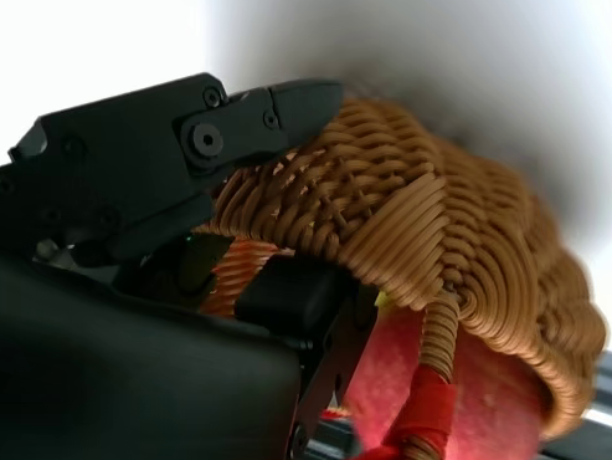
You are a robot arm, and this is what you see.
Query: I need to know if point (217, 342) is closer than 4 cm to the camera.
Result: no
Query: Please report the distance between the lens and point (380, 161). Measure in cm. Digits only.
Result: 12.9
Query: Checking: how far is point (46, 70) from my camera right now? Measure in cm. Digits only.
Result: 25.9
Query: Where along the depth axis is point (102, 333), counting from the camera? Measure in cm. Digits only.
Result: 6.2
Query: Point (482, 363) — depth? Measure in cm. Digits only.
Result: 15.9
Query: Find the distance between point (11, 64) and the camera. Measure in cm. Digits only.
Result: 26.6
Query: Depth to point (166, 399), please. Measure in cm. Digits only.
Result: 6.7
